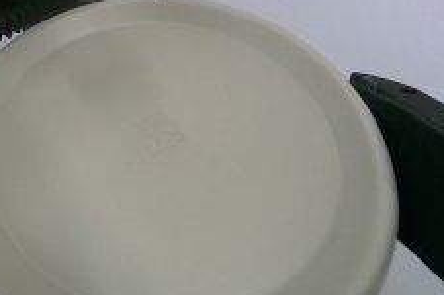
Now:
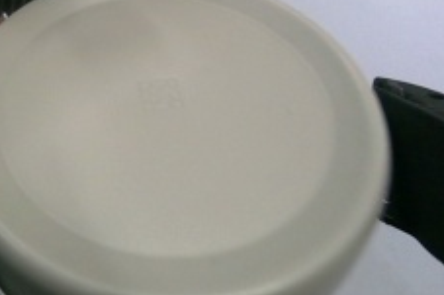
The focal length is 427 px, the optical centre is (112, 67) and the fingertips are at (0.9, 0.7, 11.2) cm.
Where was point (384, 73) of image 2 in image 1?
[362, 63]
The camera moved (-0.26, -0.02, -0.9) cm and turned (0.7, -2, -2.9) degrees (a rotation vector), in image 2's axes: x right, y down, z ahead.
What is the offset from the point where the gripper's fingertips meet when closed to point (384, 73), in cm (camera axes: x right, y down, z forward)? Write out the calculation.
Match in image 1: (362, 63)
Lens distortion: small
Corrected for the turn = (362, 63) rotated by (-0.7, 2, 2.9) degrees = (382, 81)
Disparity in y = 81 − 73 = 8 px, too small to triangulate
Depth by eye ≈ 30.3 cm
Right of the camera ≈ 19.5 cm
Down from the camera ≈ 0.4 cm
Offset = (right, down, depth) − fingertips = (19.5, 0.4, 30.3) − (0.9, 0.7, 11.2) = (18.6, -0.3, 19.1) cm
Would the fingertips close on that exact spot? no
